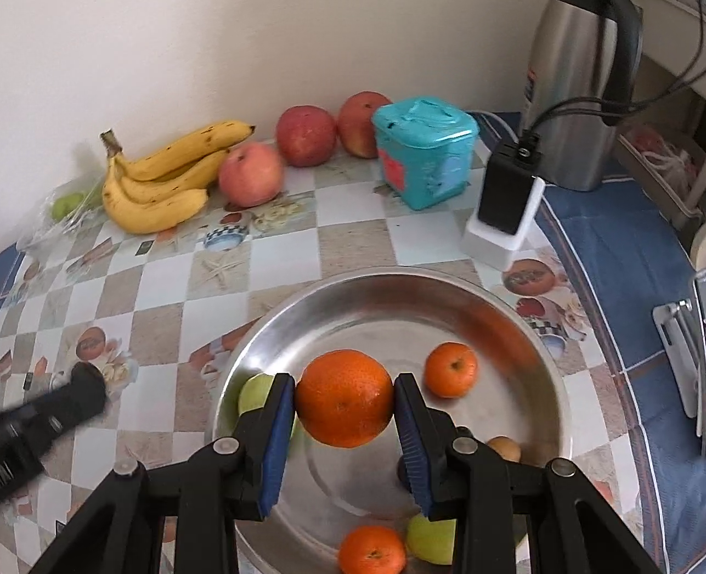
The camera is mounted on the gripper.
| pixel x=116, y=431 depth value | 8.8 inches |
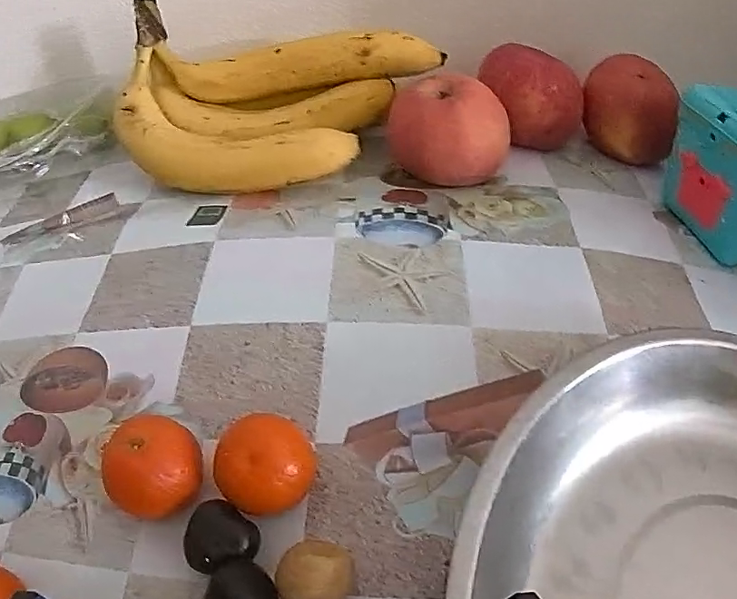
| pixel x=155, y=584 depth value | 6.8 inches |
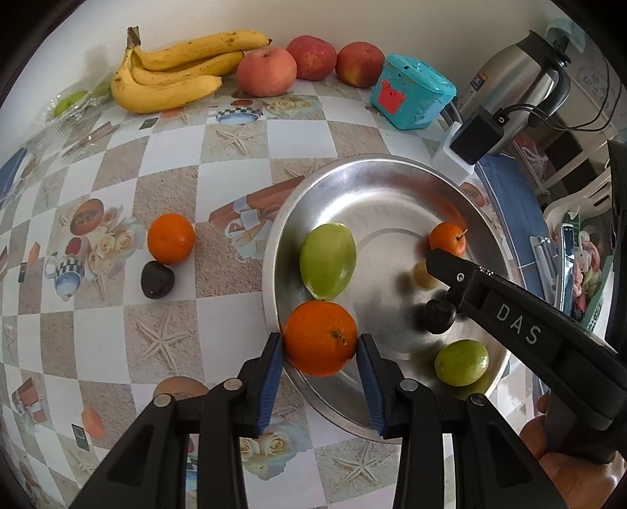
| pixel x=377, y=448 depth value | 5.9 inches |
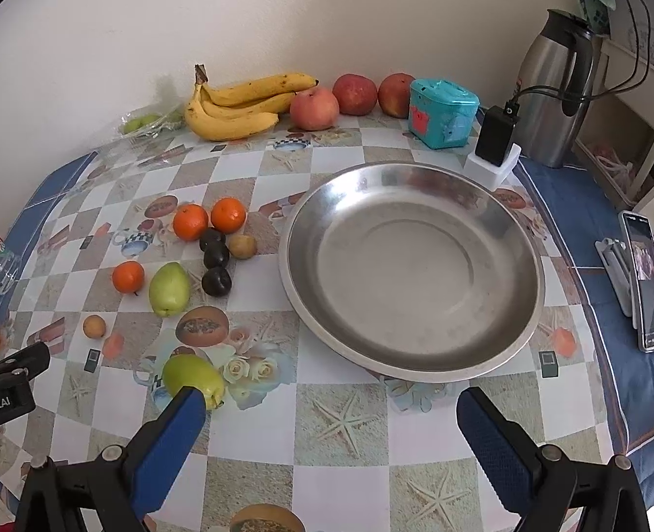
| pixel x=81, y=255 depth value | 12.4 inches |
